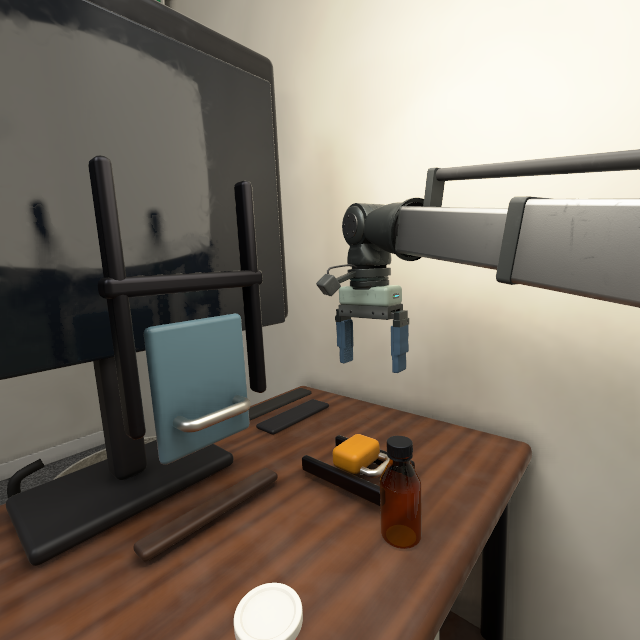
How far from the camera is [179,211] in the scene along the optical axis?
2.002 feet

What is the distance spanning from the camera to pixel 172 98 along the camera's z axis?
58.9 cm

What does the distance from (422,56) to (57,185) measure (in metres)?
0.70

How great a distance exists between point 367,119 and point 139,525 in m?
0.89

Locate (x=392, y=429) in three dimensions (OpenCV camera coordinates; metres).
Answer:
(0.155, 0.234, 0.771)

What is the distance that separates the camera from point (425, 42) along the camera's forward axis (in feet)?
2.36

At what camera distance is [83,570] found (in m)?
0.44

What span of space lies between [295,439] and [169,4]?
1538 millimetres

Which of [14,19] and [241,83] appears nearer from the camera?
[14,19]

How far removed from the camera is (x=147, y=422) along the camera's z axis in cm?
197.1

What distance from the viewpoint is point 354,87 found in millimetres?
838

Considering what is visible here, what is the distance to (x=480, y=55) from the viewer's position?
0.66 metres

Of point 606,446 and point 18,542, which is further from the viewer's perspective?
point 606,446

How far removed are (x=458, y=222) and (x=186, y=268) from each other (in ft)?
1.47

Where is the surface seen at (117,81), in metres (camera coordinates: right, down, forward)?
(-0.296, -0.349, 0.528)

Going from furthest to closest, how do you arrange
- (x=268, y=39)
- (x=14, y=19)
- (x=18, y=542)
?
(x=268, y=39)
(x=18, y=542)
(x=14, y=19)

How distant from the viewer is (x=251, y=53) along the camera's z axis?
0.71 m

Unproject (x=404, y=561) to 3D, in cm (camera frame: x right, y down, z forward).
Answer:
(10.1, 28.8, 43.1)

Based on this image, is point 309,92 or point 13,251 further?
point 309,92

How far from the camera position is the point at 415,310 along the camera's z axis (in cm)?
81.7

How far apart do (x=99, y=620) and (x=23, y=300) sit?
0.38m

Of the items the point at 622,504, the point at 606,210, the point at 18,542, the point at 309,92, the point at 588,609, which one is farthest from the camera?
the point at 309,92

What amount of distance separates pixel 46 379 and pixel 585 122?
8.533 ft
